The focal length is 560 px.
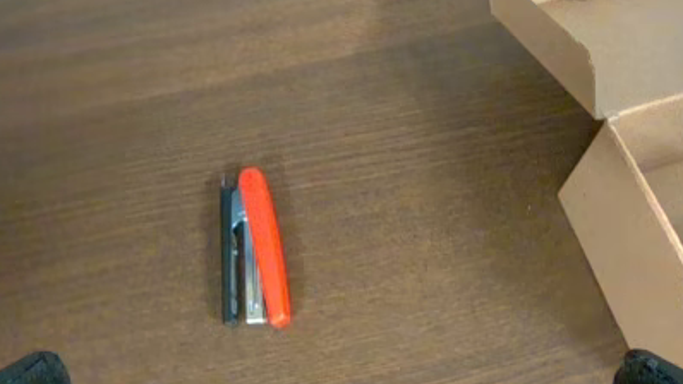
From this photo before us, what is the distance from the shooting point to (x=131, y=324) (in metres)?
0.369

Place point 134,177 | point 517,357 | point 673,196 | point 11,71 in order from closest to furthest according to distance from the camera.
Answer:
point 517,357 → point 673,196 → point 134,177 → point 11,71

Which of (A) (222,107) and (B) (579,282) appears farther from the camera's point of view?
(A) (222,107)

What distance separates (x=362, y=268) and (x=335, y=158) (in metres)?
0.082

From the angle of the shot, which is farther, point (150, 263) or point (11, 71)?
point (11, 71)

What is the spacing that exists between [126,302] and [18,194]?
0.416 ft

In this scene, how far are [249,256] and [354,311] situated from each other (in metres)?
0.075

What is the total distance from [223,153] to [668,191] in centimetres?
30.4

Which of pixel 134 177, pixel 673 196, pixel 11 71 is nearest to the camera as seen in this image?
pixel 673 196

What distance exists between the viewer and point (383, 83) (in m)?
0.413

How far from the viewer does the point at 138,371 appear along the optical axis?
35.8cm

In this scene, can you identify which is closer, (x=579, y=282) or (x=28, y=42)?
(x=579, y=282)

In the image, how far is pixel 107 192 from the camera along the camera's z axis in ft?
1.333

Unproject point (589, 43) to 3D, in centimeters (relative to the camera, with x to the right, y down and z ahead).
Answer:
(14.6, -8.8, 32.4)

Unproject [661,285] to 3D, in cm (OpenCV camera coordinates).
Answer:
(15.5, 4.5, 26.8)

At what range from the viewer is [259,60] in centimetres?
43.3

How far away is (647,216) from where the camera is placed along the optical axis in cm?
26.1

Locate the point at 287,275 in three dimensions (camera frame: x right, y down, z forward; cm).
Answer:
(-3.5, 5.5, 36.9)

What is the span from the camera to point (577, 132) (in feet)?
1.250

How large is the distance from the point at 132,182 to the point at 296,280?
0.144 m

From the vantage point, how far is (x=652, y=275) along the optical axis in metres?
0.274

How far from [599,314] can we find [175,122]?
0.320 m

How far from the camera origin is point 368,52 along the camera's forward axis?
1.393 feet
